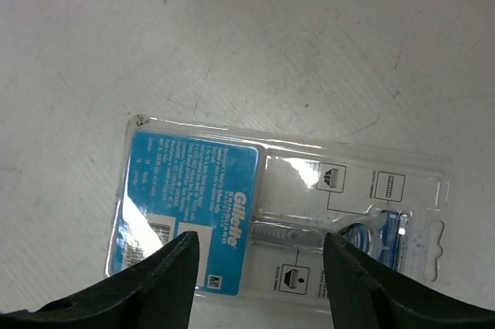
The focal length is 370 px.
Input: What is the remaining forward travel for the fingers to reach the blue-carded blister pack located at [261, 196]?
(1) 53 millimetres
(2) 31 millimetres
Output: (1) 53 millimetres
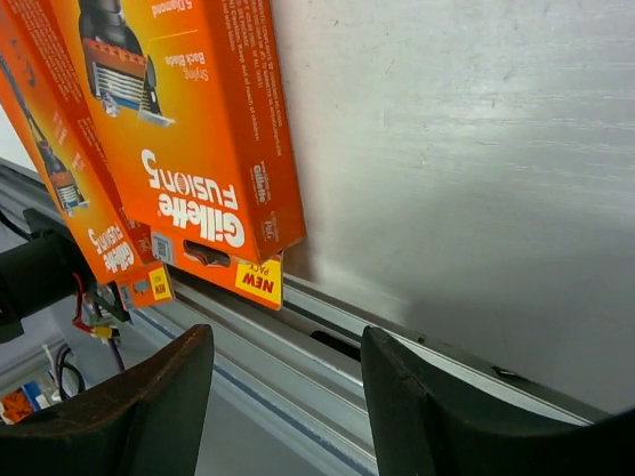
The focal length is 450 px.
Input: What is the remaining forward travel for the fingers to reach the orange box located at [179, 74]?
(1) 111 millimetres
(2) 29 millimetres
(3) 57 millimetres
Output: (3) 57 millimetres
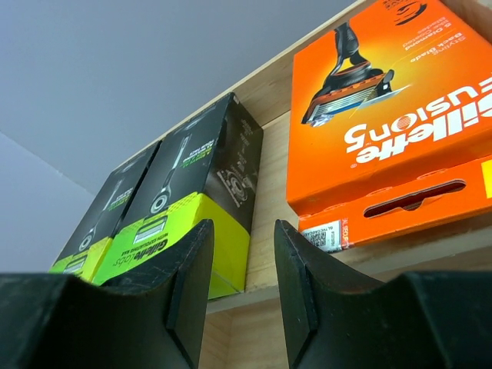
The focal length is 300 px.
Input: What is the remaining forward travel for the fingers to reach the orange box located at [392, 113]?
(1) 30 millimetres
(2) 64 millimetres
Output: (1) 30 millimetres
